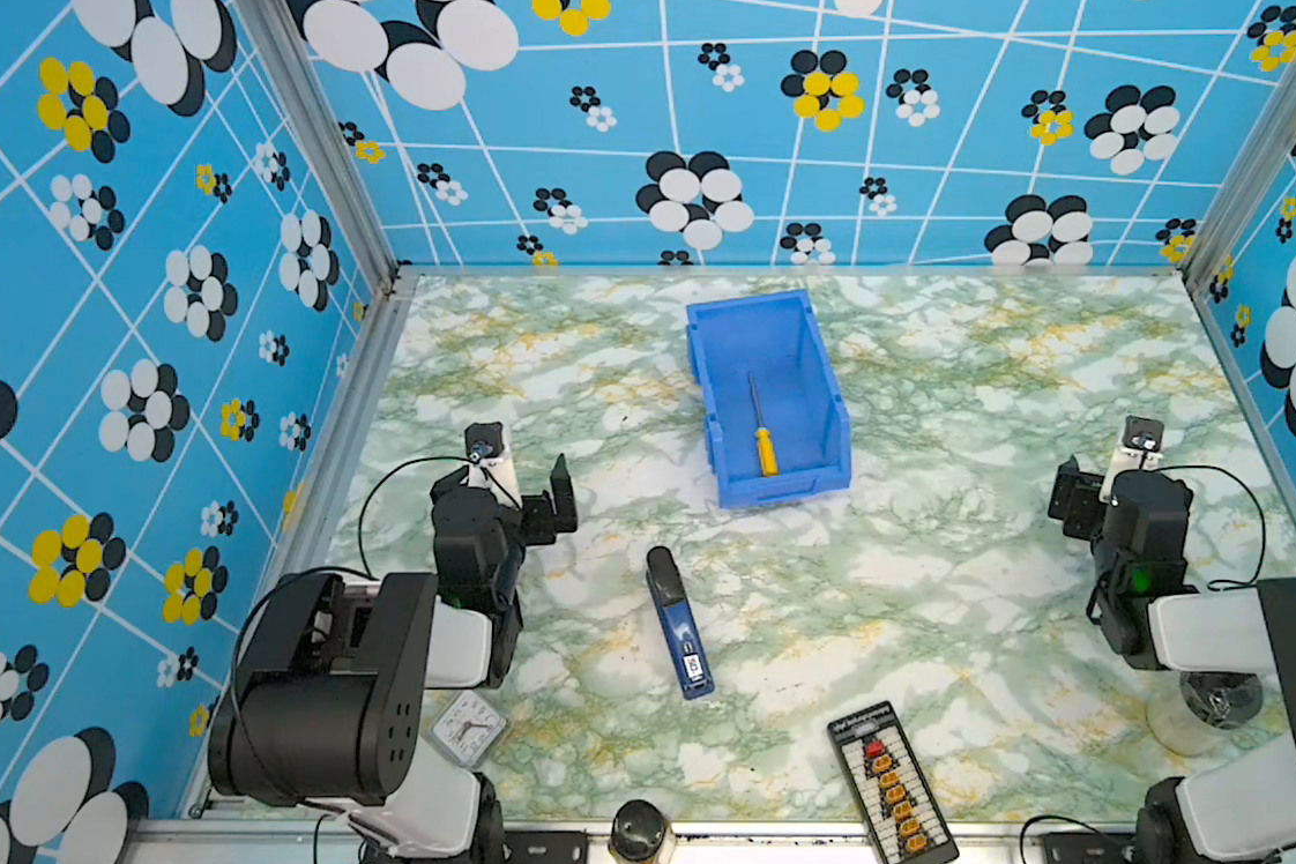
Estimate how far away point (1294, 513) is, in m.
1.029
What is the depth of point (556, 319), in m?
1.170
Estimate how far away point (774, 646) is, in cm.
88.8
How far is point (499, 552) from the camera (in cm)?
75.3
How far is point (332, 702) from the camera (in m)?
0.461
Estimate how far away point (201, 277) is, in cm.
87.0
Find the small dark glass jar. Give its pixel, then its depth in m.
(640, 834), 0.678 m
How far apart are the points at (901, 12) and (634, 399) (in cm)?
56.1
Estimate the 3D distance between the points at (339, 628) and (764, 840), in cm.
46.7
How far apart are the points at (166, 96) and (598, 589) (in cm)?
65.1
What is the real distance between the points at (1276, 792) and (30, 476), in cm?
92.5
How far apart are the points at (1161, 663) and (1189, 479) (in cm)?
39.4
